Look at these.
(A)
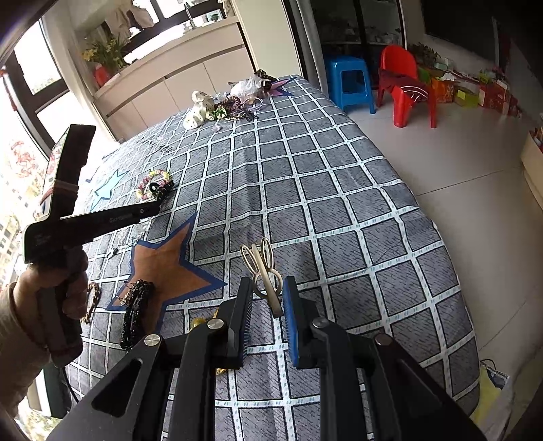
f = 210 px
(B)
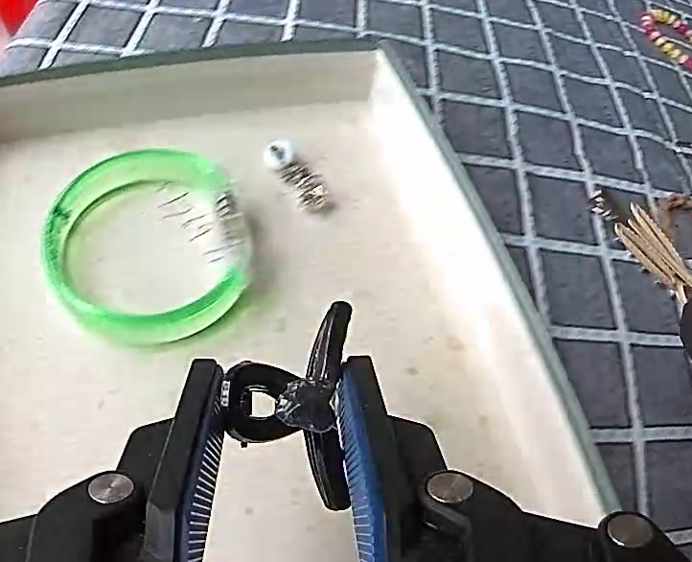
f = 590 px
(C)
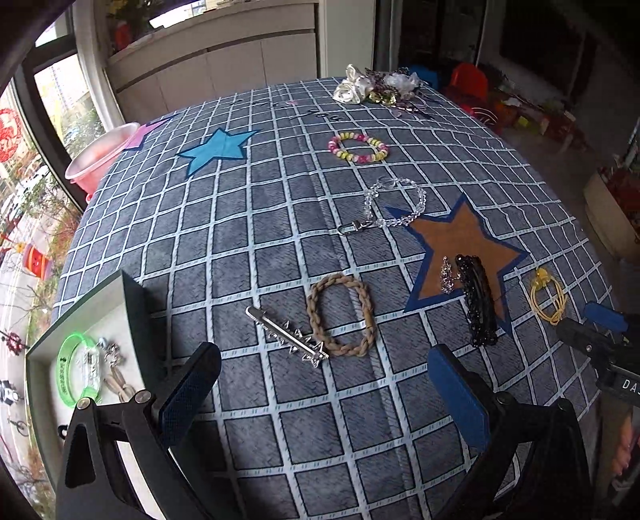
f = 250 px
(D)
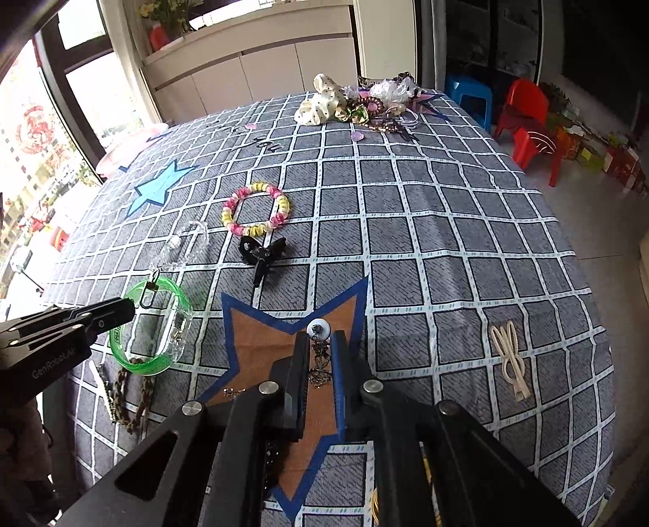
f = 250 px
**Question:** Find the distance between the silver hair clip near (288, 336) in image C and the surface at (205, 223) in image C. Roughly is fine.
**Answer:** 14 cm.

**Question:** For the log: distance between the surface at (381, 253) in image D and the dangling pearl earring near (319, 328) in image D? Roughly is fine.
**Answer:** 9 cm.

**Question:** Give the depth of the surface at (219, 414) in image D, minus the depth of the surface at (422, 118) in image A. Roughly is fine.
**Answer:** -102 cm.

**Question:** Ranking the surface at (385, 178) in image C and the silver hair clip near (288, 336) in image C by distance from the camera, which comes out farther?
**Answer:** The surface at (385, 178) in image C.

